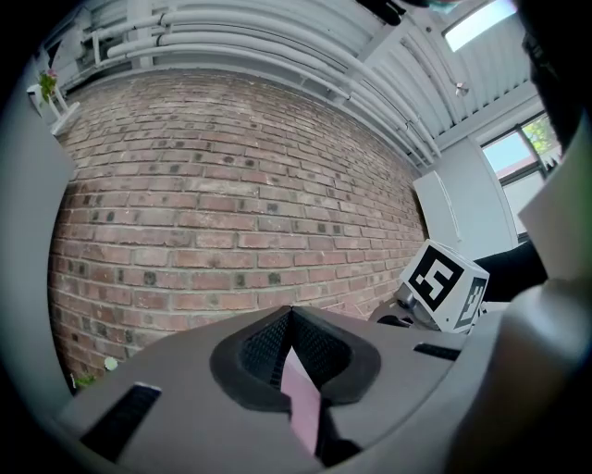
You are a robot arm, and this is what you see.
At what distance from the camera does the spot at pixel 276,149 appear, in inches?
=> 21.7
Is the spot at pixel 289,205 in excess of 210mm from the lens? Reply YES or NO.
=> YES
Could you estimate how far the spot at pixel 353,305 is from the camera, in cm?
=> 53.2
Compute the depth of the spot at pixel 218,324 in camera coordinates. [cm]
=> 7.0
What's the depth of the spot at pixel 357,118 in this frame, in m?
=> 1.117
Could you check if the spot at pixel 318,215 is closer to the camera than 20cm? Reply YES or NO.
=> NO
